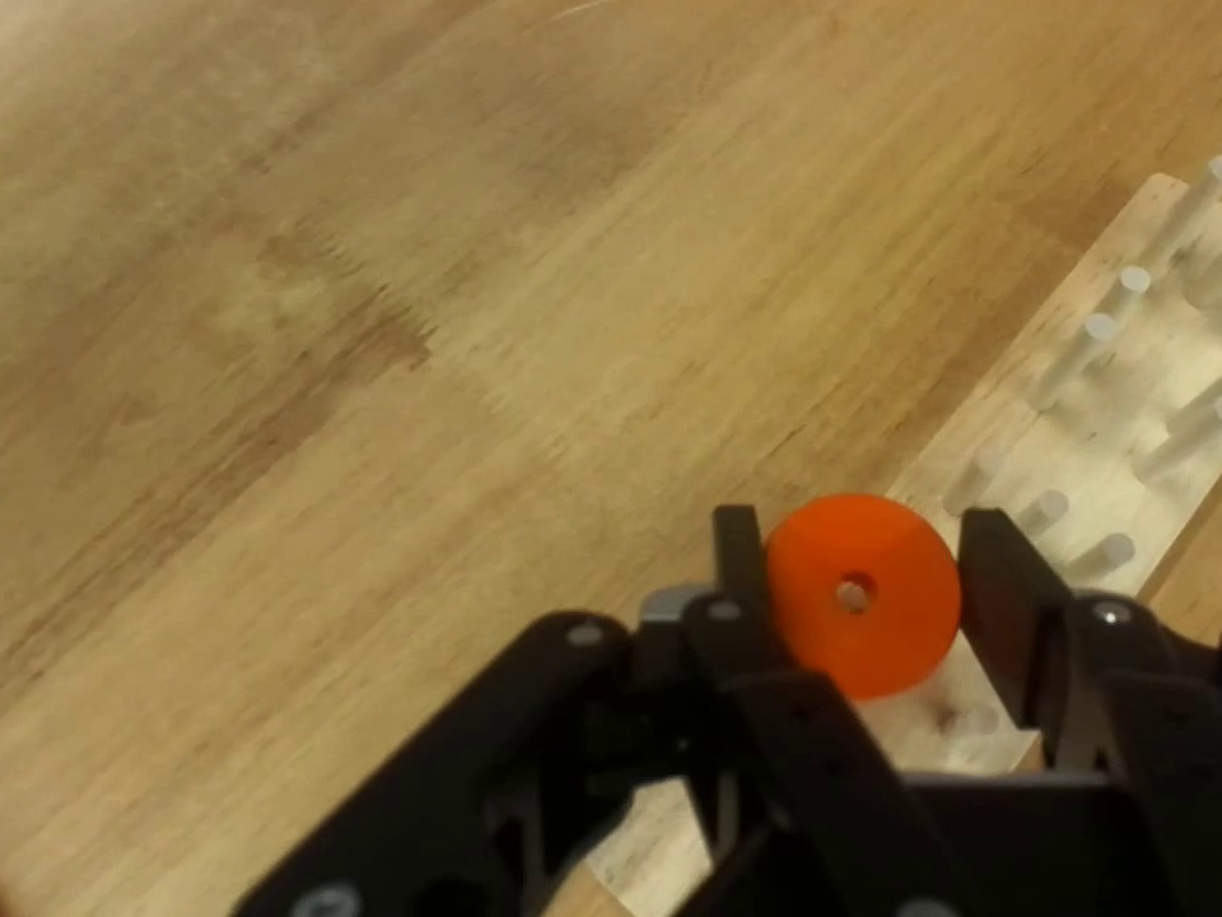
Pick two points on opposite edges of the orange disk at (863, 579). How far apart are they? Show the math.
Physical size ~ 3.7 cm
Edges: (848, 495), (884, 697)
Size in the image = sqrt((884 - 848)**2 + (697 - 495)**2) = 205 px
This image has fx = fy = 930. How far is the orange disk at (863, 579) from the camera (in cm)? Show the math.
Distance from the camera = focal length * physical size / size in the image = 930 * 3.7 / 205 = 16.8 cm
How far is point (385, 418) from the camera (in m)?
0.230
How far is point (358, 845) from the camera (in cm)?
8.4
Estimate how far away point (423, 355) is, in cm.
23.6
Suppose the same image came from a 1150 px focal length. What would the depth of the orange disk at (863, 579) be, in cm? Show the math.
Distance from the camera = focal length * physical size / size in the image = 1150 * 3.7 / 205 = 20.8 cm
